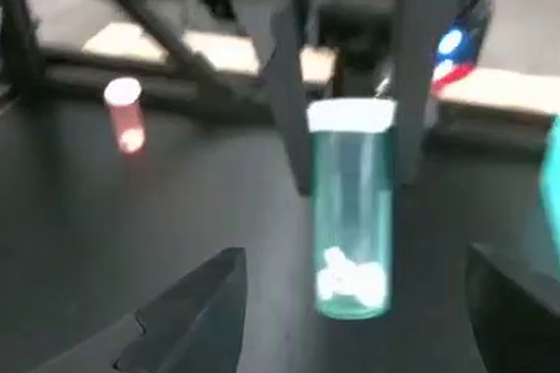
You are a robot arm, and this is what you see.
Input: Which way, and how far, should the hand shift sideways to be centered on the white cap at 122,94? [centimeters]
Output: Left 18.6 centimeters
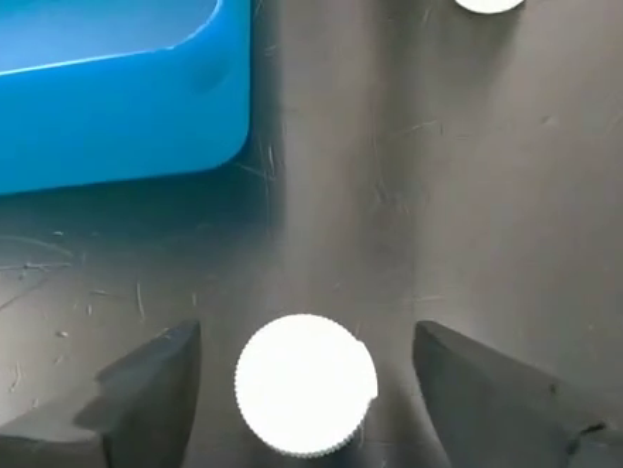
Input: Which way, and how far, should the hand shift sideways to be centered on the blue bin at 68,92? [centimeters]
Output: Left 7.1 centimeters
